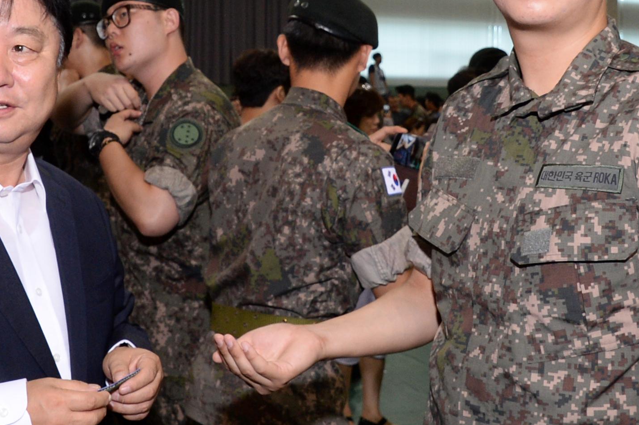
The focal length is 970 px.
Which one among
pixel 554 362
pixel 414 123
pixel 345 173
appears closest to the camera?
pixel 554 362

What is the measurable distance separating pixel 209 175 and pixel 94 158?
1.70 ft

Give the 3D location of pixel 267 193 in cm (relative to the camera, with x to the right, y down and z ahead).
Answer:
(-14, -5, 266)

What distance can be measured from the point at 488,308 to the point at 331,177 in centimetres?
116

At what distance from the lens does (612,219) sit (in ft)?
4.51

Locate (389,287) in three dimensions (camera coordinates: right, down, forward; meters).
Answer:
(0.15, 0.16, 2.09)

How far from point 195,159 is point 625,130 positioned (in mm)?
1883

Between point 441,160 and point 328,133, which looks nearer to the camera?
point 441,160

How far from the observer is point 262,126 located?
2.72 metres

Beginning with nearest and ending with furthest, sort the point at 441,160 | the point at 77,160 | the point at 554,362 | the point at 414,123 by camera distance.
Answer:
the point at 554,362
the point at 441,160
the point at 77,160
the point at 414,123

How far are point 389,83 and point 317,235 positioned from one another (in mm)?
11815

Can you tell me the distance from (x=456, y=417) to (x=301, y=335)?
0.28 meters

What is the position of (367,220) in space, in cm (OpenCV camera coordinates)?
(13, 2, 259)

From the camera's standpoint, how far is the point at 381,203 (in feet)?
8.54

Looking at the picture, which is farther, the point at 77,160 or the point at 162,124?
the point at 77,160

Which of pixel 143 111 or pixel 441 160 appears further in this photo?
pixel 143 111

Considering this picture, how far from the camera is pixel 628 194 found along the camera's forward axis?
4.50 ft

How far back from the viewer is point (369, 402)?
5.19 m

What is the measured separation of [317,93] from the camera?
2.78m

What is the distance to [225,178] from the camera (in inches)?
109

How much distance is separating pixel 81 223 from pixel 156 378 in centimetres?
34

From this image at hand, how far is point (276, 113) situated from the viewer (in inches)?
108

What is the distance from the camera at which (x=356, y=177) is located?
8.58ft
